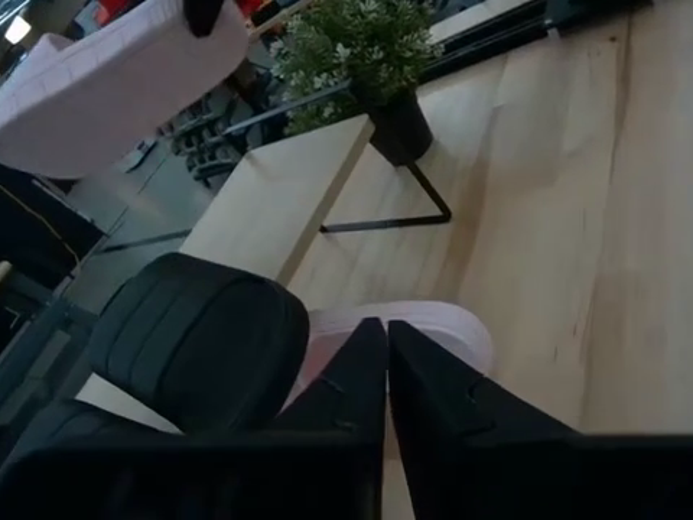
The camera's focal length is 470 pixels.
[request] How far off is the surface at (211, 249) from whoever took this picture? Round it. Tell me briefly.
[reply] 43 centimetres, roughly.
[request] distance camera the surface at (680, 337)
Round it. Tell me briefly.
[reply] Roughly 29 centimetres from the viewpoint.
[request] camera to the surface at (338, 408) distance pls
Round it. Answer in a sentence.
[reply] The surface at (338, 408) sits about 6 centimetres away.
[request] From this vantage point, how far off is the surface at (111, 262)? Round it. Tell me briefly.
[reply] Depth: 396 centimetres.
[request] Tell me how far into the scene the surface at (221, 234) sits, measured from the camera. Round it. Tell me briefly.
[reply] Roughly 44 centimetres.
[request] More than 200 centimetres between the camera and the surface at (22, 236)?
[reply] yes
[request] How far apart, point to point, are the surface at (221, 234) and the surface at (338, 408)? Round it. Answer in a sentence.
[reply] The distance is about 39 centimetres.
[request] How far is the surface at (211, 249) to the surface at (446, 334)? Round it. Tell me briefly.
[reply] Around 23 centimetres, point to point.
